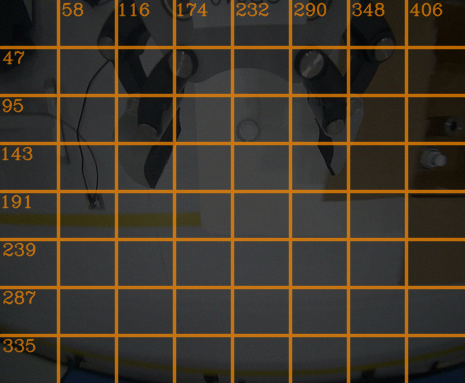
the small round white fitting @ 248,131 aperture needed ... 1.9 inches
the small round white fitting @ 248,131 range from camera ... 13.6 inches
